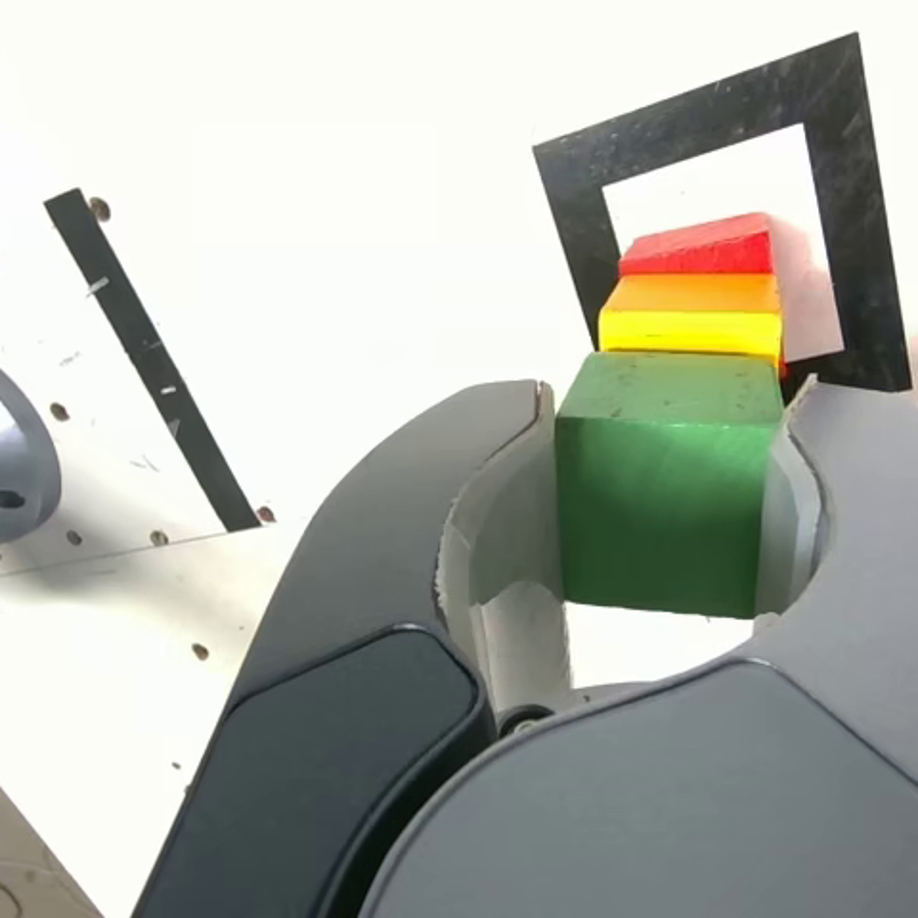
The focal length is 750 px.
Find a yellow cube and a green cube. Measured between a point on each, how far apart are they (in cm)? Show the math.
Yellow cube: at (681, 314), depth ≈ 16.4 cm
Green cube: at (664, 435), depth ≈ 11.8 cm
Offset in the image plane ≈ 3.0 cm
Depth offset = 16.4 − 11.8 = 4.6 cm
Total distance = √(offset in the image plane² + depth offset²) = √(3.0² + 4.6²) = 5.5 cm
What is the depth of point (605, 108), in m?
0.225
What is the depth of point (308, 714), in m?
0.069
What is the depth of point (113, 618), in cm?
38.1
